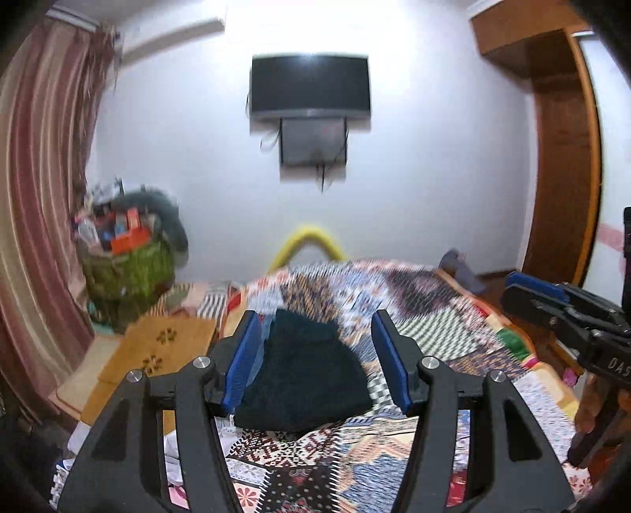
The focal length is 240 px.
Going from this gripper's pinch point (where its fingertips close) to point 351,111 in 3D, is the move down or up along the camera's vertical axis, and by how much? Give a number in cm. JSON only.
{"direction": "up", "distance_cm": 88.7}

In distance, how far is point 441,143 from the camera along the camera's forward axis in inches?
56.41

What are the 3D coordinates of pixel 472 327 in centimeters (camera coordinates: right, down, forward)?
(45.4, 21.2, 58.3)

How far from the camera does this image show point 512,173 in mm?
1547

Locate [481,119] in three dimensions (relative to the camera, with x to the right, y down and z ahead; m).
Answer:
(1.300, -1.070, 1.368)

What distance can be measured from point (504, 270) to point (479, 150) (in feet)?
4.085

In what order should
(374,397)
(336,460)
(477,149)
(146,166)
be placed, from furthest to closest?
(477,149)
(146,166)
(374,397)
(336,460)

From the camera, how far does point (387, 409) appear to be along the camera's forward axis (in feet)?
1.177

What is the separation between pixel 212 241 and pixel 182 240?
210mm

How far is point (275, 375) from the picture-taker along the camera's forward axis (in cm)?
48.1

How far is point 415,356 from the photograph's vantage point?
0.272 ft

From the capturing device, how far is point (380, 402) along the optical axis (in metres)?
0.385

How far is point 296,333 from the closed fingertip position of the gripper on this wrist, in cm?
49.2

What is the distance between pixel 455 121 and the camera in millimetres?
1375

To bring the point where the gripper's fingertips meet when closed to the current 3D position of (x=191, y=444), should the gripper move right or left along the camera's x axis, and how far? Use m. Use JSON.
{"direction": "left", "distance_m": 0.033}

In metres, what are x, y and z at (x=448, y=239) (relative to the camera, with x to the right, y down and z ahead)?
(1.032, -0.118, 1.712)

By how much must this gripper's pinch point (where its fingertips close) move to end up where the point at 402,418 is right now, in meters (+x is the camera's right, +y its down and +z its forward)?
(0.152, 0.256, 0.210)

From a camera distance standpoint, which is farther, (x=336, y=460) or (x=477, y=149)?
(x=477, y=149)

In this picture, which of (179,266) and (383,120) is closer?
(383,120)

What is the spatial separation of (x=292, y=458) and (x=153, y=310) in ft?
2.848

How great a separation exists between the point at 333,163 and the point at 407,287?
901mm

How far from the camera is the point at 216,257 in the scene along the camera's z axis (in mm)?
1585

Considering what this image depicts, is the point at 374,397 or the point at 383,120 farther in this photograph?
the point at 383,120

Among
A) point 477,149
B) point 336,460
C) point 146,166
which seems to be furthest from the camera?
point 477,149

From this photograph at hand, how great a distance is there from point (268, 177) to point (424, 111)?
3.806 feet

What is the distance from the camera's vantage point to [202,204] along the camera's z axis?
1.446 metres

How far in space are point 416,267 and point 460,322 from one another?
34.1 cm
